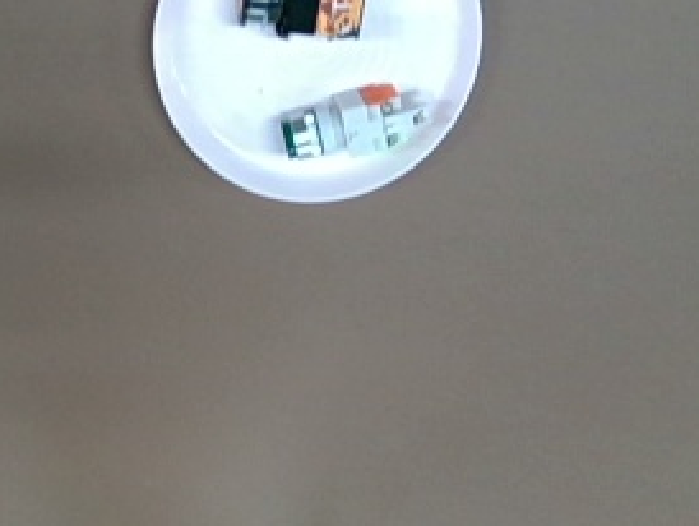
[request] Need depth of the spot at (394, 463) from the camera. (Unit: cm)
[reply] Around 69.7 centimetres.
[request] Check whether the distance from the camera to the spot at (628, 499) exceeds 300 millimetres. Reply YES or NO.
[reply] YES.
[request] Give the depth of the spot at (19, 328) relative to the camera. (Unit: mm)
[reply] Around 616 millimetres.
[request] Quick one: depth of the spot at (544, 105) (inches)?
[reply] Around 23.9 inches.
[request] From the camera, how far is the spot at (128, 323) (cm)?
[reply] Around 62.6 centimetres.
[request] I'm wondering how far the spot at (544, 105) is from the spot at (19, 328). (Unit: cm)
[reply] Around 35.3 centimetres.
